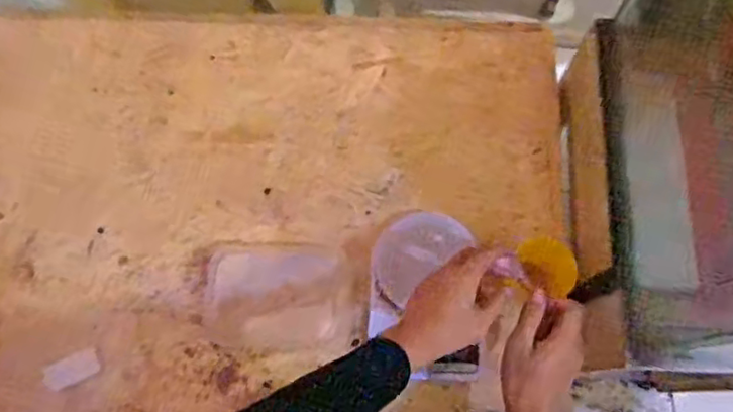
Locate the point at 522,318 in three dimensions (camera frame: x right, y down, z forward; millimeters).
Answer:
(149, 108, 602)

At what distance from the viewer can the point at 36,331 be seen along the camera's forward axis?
0.772m

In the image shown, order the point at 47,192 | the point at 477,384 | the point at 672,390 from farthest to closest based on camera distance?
the point at 672,390
the point at 47,192
the point at 477,384

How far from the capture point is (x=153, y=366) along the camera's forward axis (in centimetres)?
76.8

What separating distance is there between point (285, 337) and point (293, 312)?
31 mm

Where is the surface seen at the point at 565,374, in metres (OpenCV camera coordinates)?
(0.184, 0.155, 0.581)

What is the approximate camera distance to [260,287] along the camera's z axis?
76.8cm

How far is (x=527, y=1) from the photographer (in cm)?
161.0

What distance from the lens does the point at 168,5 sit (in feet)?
5.443

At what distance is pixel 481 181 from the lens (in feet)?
2.749

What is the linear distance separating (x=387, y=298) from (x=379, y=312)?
20mm

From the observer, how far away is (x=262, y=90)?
0.873m

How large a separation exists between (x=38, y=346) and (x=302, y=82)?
0.475 metres

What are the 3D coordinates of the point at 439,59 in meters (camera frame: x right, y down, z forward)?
(0.101, -0.203, 0.869)

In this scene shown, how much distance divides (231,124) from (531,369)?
509 millimetres

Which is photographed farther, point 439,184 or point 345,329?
point 439,184

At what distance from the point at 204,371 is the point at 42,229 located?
0.281m

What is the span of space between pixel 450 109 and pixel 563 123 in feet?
0.500

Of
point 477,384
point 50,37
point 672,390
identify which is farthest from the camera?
point 672,390

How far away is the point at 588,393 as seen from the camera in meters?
1.408

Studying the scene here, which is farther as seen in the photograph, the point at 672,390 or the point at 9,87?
the point at 672,390

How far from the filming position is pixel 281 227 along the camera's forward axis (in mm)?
793

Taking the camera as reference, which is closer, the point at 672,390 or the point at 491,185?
the point at 491,185
